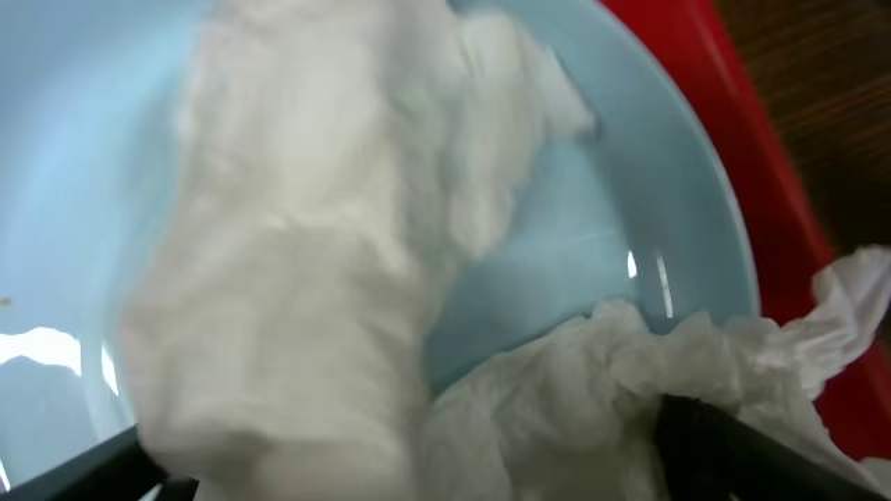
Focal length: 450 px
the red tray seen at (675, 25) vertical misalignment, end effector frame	up: 7.4 centimetres
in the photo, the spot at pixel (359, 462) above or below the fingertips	below
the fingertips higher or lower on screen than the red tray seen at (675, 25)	lower
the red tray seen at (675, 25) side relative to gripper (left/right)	right
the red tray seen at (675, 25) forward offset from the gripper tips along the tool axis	5.8 centimetres
